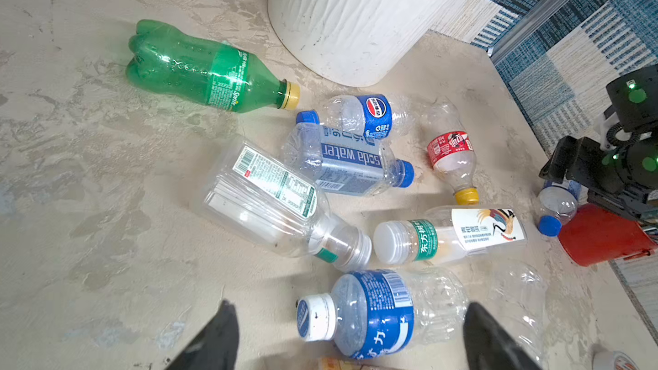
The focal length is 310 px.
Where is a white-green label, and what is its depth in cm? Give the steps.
Position in the image: (262, 171)
Endpoints: (239, 156), (315, 207)
Apparent size = √((315 - 239)² + (207 - 156)²) = 92 px
Real size ≈ 7.5 cm
Depth = focal length × real size / apparent size = 310 × 7.5 / 92 = 25.3 cm
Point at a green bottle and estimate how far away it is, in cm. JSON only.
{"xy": [198, 69], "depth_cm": 28.5}
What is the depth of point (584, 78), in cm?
69.7
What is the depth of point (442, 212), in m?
0.350
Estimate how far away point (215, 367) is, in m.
0.077
